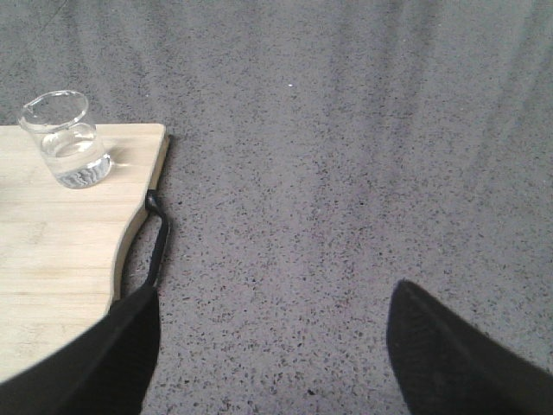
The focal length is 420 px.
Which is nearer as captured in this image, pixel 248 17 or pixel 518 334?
pixel 518 334

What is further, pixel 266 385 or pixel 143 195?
pixel 143 195

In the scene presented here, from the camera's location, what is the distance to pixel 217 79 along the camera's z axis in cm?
47.3

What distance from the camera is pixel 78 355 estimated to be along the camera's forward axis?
0.08m

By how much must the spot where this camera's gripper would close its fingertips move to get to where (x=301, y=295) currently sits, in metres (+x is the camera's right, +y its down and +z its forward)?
(0.014, 0.033, 0.168)

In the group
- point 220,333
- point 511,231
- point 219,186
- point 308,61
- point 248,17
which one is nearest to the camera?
point 220,333

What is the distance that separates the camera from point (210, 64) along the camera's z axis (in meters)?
0.49

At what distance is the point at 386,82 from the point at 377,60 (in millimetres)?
48

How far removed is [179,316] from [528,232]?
0.842 feet

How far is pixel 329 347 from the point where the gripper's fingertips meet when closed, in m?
0.16

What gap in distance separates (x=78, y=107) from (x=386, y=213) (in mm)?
248

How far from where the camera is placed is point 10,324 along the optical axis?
26.1 cm

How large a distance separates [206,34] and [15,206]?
325mm

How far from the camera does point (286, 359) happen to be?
10.09 inches

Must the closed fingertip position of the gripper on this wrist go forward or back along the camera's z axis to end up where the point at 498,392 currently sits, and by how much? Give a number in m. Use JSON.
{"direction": "back", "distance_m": 0.051}

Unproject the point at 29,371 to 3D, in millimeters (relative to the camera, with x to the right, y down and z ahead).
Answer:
(-43, 30, 74)

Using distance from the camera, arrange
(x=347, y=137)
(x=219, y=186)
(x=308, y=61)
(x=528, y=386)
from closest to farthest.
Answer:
1. (x=528, y=386)
2. (x=219, y=186)
3. (x=347, y=137)
4. (x=308, y=61)

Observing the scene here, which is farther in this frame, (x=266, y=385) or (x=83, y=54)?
(x=83, y=54)

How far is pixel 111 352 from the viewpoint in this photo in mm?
81

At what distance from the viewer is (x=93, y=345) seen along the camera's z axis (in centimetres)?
8.2

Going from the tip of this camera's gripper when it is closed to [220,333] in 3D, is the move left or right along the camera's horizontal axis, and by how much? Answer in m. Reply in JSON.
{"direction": "left", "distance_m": 0.038}

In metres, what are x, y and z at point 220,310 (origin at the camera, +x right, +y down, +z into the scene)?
(-0.039, 0.074, 0.280)

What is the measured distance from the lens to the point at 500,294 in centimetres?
28.0

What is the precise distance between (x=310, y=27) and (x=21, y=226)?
0.41 meters

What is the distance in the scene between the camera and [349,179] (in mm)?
359

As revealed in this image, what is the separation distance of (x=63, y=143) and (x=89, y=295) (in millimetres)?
113

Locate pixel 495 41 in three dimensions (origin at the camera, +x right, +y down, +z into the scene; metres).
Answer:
(0.255, -0.185, 0.505)
